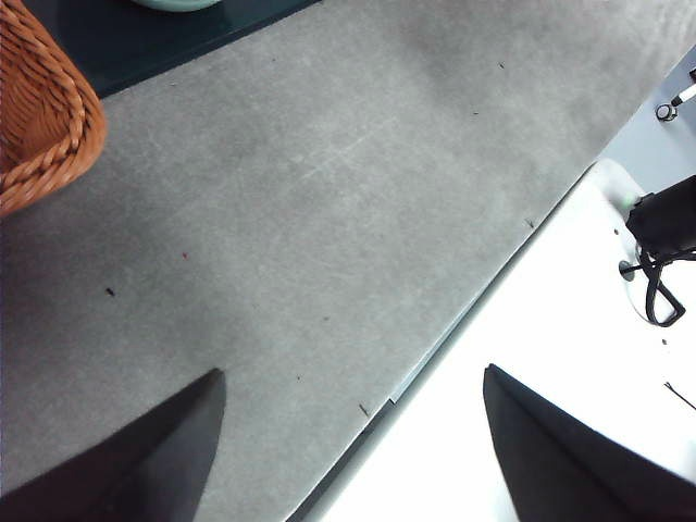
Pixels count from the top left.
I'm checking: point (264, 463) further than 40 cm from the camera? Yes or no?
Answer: no
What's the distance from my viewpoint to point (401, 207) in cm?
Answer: about 36.2 cm
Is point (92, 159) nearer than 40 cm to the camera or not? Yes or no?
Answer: yes
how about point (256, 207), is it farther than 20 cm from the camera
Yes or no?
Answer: yes
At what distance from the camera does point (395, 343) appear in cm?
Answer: about 32.5 cm
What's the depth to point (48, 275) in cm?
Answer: about 25.2 cm
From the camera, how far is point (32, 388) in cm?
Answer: about 23.4 cm
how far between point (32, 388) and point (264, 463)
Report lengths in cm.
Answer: about 12.0 cm
